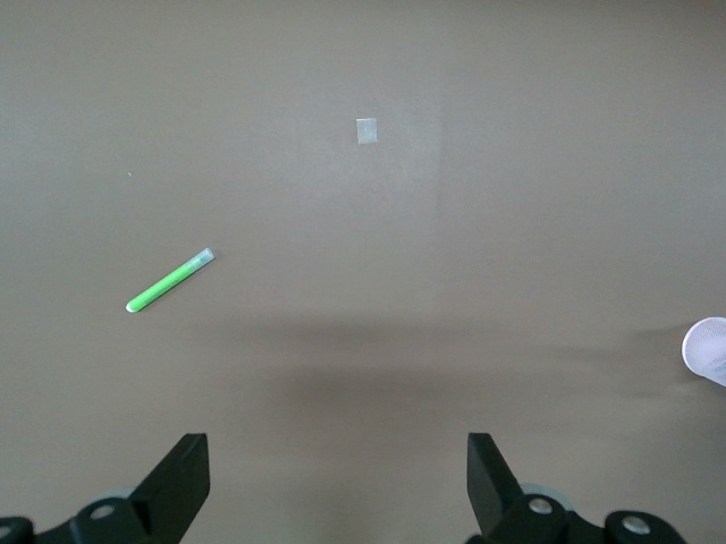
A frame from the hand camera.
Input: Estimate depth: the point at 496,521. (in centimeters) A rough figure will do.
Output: 11 cm.
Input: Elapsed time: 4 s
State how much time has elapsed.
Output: 4 seconds
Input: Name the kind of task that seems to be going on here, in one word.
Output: Manipulation
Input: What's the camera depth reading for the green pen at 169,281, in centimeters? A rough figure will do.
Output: 56 cm.
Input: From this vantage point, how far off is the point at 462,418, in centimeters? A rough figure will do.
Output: 59 cm.
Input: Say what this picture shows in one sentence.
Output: A bright green, pen-like stick lies on a plain grey-brown surface in front of two black gripper fingers, with a white object partly in view at the right edge.
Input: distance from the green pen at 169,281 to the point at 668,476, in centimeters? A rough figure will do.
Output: 72 cm.
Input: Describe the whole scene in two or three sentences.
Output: A plain grey-brown surface fills the view, with a green, pen-like stick on the left and a small pale square near the top. A white object with a rounded end is cut off by the right edge. Two black gripper fingers reach in from the bottom, and soft shadows fall across the surface.
